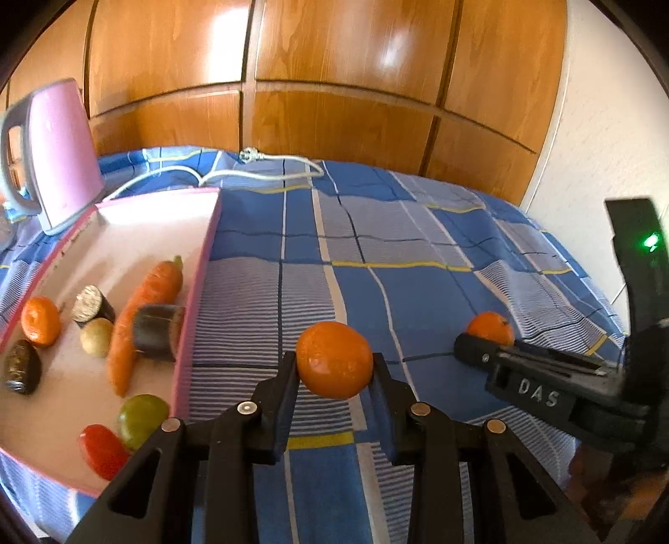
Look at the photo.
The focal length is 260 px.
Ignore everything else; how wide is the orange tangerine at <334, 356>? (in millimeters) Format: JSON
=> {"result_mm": 34}
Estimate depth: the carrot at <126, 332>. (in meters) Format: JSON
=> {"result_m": 0.118}
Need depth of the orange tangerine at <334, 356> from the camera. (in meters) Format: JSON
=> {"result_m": 0.102}
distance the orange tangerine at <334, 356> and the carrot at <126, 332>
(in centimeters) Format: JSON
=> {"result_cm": 12.8}
